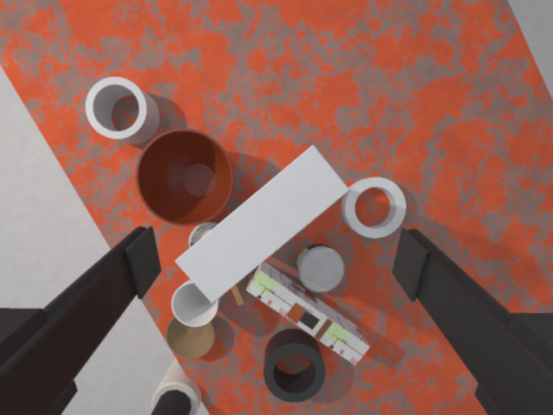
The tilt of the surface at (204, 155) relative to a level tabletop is 42 deg.
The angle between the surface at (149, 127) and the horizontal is 90 deg.
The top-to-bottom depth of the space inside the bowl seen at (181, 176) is 8 cm.
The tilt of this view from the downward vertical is 4 deg.
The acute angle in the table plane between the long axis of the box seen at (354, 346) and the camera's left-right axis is 36 deg.
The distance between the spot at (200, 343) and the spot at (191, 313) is 9 cm.
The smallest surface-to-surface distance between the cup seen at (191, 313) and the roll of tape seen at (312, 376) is 13 cm.
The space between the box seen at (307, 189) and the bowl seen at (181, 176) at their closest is 2 cm.
